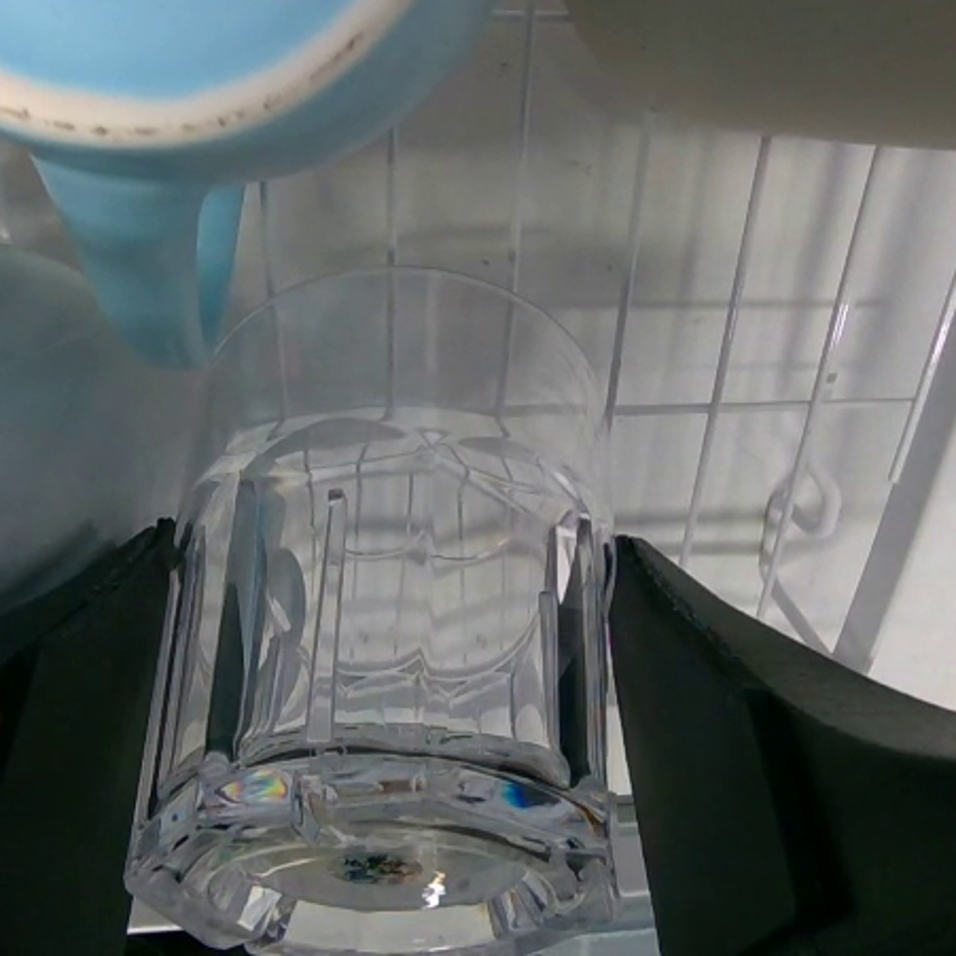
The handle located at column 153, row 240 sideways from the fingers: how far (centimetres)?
2.4 left
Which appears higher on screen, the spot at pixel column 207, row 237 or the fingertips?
the spot at pixel column 207, row 237
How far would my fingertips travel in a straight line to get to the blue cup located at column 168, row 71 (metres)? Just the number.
0.100
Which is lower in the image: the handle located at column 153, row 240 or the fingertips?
the fingertips
